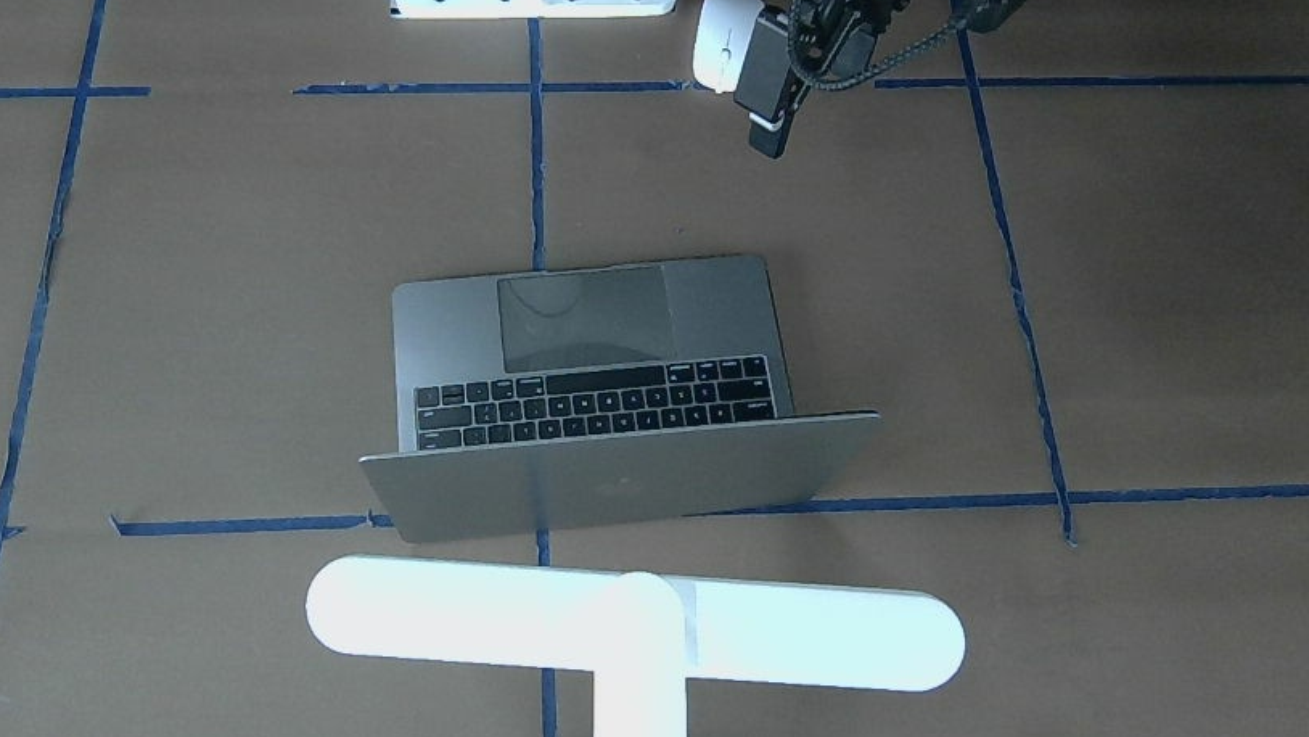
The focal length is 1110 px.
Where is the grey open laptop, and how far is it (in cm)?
(486, 422), 85.2 cm
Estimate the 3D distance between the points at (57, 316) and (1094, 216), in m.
0.871
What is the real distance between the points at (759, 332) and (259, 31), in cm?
53.5
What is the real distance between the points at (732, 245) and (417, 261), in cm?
26.4
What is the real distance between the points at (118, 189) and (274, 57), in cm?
18.6
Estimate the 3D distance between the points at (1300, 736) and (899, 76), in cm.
62.3
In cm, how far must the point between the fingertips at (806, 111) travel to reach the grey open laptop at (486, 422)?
34.0
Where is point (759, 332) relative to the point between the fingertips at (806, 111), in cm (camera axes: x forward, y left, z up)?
22.1, 0.0, -12.4
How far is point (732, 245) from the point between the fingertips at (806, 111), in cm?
26.5
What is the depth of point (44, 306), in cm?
88.6
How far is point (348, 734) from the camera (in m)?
0.765
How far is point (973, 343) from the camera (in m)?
0.915
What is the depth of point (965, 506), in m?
0.851
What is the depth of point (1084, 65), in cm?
103.5
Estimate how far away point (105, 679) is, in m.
0.775
